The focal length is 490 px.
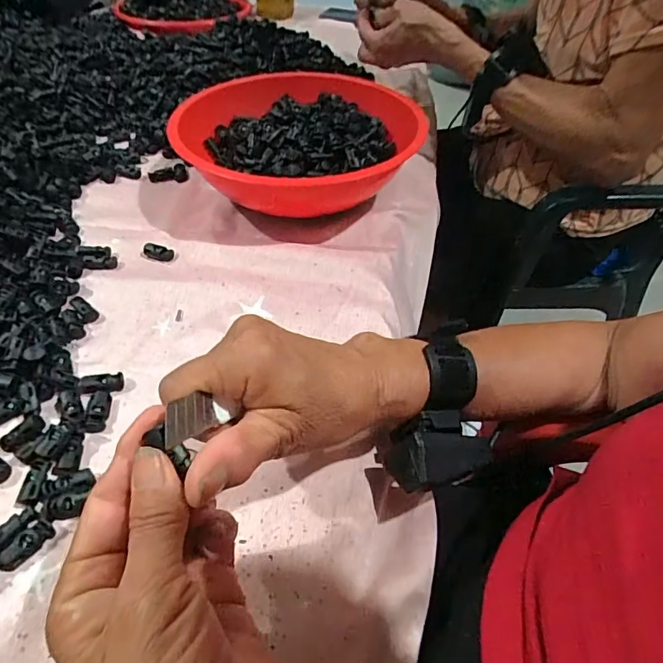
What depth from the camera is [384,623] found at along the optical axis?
262 millimetres

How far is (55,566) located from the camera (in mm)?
272

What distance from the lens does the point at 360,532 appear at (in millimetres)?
285

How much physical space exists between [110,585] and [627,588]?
197 mm

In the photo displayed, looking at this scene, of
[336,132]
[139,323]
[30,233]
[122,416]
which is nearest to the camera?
[122,416]

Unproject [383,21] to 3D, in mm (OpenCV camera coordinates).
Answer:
(62, -370, 589)

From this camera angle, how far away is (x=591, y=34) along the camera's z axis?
53.7 cm

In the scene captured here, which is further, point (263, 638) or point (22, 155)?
point (22, 155)

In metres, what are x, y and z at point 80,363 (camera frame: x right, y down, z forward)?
(-0.186, 0.023, 0.364)

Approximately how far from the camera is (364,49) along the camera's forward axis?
620 millimetres

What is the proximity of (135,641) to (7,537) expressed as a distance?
16.7cm

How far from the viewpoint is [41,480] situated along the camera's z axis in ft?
0.962

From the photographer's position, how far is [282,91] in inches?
22.02

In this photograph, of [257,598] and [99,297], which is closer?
[257,598]

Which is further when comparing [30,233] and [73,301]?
[30,233]

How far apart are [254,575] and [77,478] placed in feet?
0.408

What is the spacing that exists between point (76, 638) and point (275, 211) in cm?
36.8

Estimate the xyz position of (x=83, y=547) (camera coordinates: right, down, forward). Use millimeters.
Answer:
(-97, 84, 191)

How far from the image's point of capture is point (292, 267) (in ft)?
1.440

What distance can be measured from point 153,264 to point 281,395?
265 millimetres

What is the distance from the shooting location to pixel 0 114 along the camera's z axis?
537 mm

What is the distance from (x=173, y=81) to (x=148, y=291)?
0.356 metres

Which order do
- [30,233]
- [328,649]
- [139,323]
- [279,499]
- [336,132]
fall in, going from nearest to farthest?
[328,649]
[279,499]
[139,323]
[30,233]
[336,132]
